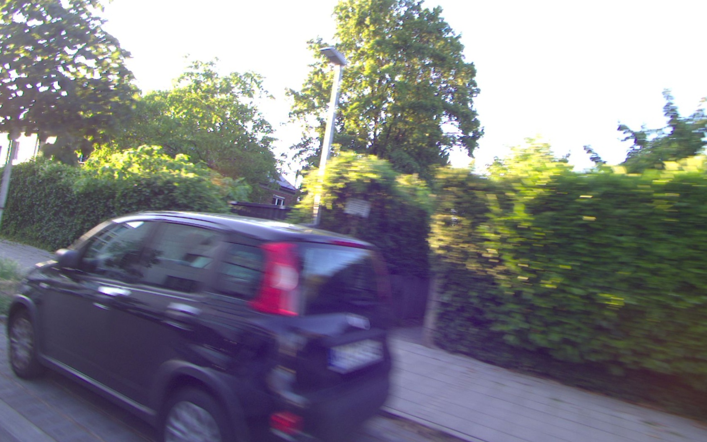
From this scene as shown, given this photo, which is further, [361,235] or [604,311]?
[361,235]

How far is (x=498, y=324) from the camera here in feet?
18.4

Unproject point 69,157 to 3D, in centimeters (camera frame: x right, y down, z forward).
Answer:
(-473, -101, 701)

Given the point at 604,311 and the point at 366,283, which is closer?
the point at 366,283

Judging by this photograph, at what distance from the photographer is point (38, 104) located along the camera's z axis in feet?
19.3

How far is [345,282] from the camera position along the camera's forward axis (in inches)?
133

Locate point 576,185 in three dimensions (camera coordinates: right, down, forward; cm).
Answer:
(276, -42, 511)

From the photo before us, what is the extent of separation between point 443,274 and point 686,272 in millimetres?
2831

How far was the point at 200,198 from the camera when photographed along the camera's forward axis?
9.70 meters

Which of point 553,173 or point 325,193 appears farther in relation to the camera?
point 325,193

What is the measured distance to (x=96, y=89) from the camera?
6462 mm

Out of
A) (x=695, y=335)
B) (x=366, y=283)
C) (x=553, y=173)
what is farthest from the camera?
(x=553, y=173)

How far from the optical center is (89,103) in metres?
5.79

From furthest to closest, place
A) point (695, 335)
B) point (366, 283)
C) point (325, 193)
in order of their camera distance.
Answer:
1. point (325, 193)
2. point (695, 335)
3. point (366, 283)

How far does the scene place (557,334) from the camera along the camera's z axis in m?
5.09

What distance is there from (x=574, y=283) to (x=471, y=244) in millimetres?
1361

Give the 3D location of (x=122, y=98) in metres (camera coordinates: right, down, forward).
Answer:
(-3.24, -1.65, 5.94)

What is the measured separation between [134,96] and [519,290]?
20.5 feet

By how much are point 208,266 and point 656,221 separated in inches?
191

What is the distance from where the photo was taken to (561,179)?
528 centimetres

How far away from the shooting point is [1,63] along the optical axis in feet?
17.6

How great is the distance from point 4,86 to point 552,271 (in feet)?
24.7

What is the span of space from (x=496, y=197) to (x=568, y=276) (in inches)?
52.7
